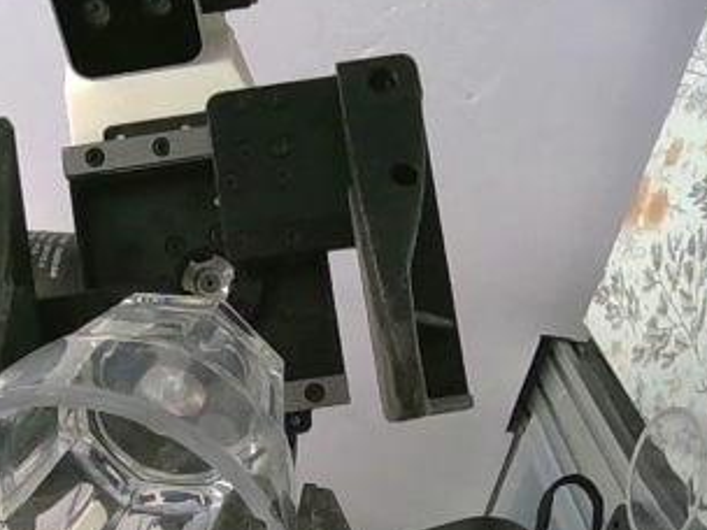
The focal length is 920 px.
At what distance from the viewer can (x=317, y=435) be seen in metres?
0.792

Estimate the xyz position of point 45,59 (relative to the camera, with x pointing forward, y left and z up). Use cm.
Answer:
(66.5, 22.1, 14.6)

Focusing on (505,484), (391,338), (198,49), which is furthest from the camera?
(505,484)

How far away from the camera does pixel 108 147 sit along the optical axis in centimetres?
27.4

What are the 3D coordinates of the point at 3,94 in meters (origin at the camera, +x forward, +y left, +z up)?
(0.673, 0.256, 0.124)

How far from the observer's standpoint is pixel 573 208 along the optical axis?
0.728m

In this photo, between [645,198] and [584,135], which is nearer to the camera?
[645,198]

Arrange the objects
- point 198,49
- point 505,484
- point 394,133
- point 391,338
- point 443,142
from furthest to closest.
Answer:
point 505,484 > point 443,142 > point 198,49 > point 394,133 > point 391,338

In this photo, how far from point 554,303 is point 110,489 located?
2.077 feet

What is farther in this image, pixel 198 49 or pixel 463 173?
pixel 463 173

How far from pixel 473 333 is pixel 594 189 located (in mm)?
148

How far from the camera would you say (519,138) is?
705 millimetres

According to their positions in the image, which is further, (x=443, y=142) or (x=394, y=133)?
(x=443, y=142)

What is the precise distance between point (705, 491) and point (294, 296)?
0.229 meters

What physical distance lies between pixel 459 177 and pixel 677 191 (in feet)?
0.540

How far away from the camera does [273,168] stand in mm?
266

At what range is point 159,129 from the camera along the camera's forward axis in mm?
280

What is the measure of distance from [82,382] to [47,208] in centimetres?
61.0

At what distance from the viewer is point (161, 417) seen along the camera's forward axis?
12.6 cm

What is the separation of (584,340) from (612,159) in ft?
0.493

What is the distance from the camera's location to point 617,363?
63.8 cm

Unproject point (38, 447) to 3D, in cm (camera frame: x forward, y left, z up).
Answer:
(15.3, 5.5, -3.1)

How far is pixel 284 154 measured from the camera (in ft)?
0.874
